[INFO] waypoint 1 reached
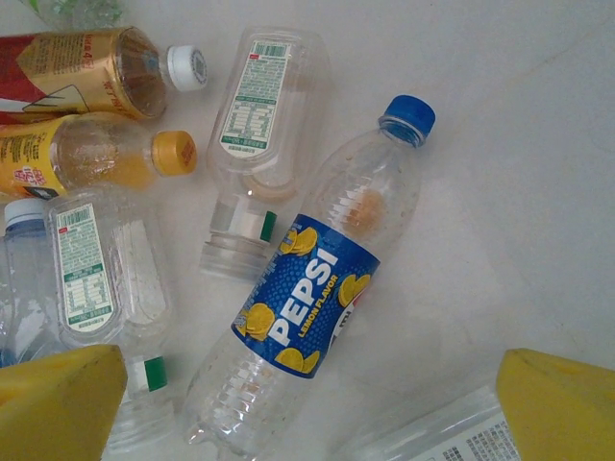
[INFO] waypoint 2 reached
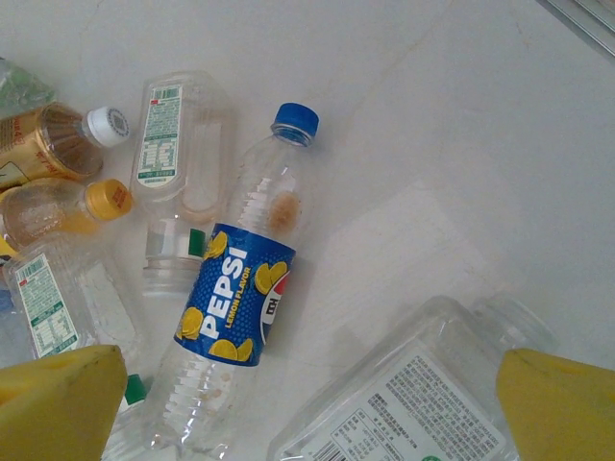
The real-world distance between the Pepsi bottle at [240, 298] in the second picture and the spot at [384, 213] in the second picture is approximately 12 centimetres.
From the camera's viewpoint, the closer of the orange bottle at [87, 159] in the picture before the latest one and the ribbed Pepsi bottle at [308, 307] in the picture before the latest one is the ribbed Pepsi bottle.
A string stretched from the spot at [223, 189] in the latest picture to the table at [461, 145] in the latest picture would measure 18 centimetres.
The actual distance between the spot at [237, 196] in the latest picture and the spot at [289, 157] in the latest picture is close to 4 centimetres.
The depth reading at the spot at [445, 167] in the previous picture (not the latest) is 25 centimetres.
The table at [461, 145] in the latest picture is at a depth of 26 centimetres.
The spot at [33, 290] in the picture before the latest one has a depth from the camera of 25 centimetres.
